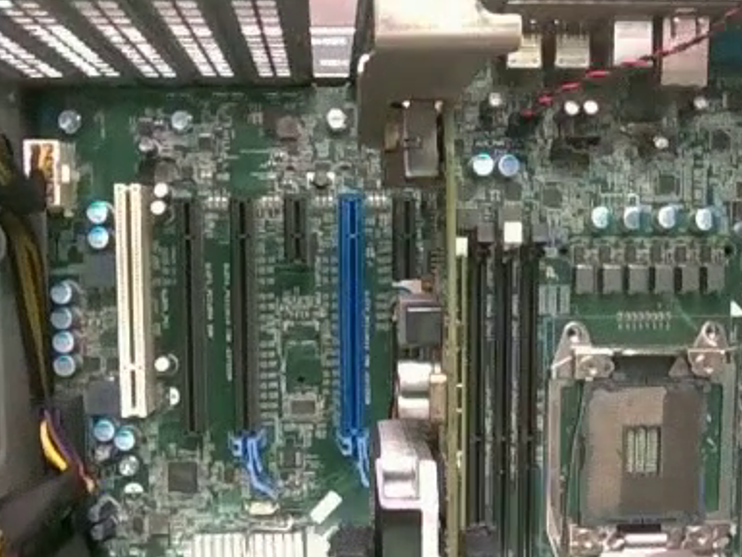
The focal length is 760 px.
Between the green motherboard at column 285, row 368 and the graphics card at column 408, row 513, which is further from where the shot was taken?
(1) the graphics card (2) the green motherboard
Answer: 2
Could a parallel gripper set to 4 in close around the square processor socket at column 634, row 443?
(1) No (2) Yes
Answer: 2
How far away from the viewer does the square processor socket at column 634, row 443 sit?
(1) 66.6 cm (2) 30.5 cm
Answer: 2
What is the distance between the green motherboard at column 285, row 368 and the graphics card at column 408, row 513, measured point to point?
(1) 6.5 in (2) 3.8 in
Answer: 1
